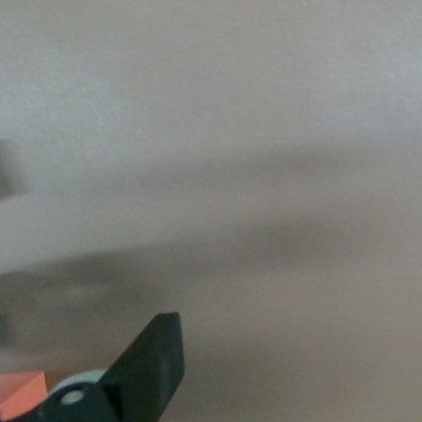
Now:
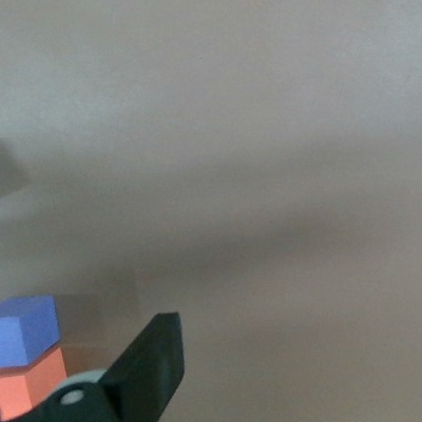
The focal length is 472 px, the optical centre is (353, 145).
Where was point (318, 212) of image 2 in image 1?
[348, 244]
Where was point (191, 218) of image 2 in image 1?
[207, 241]
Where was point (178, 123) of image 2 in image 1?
[201, 136]
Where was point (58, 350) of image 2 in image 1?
[47, 377]
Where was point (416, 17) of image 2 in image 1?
out of view
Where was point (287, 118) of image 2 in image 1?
[323, 139]
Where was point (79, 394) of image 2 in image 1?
on the gripper
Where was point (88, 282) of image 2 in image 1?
[87, 303]
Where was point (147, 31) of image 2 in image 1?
[176, 32]
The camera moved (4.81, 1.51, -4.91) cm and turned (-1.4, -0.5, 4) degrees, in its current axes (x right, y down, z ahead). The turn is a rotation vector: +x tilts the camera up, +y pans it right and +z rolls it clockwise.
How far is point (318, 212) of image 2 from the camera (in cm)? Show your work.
Match in image 1: (348, 244)
Lens distortion: small
Without the rotation = (348, 244) rotated by (1.4, 0.5, -4) degrees = (359, 232)
Parallax in x = 359 − 318 = 41 px
Pixels from centre = 359 − 353 = 6 px
Depth = (focal length × move right − pixels from centre × move ahead) ÷ parallax = (472 × 4.81 − 6 × (-4.91)) ÷ 41 = (2270.32 − (-29.46)) ÷ 41 = 2299.78 ÷ 41 = 56.1 cm
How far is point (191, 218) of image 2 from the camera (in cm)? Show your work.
Match in image 1: (207, 241)
Lens distortion: small
Without the rotation = (207, 241) rotated by (1.4, 0.5, -4) degrees = (219, 239)
Parallax in x = 219 − 191 = 28 px
Pixels from centre = 219 − 353 = -134 px
Depth = (focal length × move right − pixels from centre × move ahead) ÷ parallax = (472 × 4.81 − (-134) × (-4.91)) ÷ 28 = (2270.32 − 657.94) ÷ 28 = 1612.38 ÷ 28 = 57.6 cm
